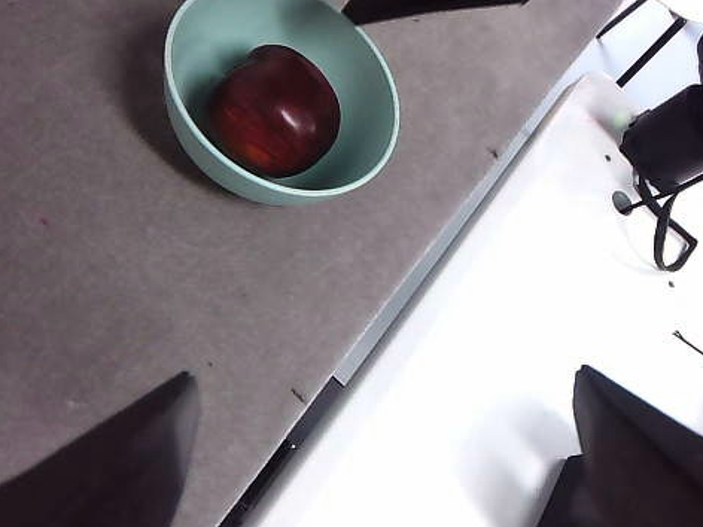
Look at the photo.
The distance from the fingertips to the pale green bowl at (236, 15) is 281 mm.
